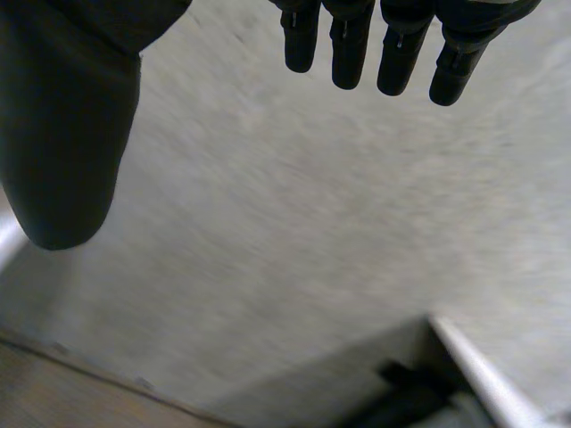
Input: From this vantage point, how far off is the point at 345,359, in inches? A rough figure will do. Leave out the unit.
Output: 43
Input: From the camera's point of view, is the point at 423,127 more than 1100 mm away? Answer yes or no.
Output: no
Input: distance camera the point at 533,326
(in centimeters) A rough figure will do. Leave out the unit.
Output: 113
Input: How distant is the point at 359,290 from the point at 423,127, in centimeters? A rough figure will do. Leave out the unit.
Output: 45
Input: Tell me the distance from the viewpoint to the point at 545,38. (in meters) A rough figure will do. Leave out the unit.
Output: 0.68
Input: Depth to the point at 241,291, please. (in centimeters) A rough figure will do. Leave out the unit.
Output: 89
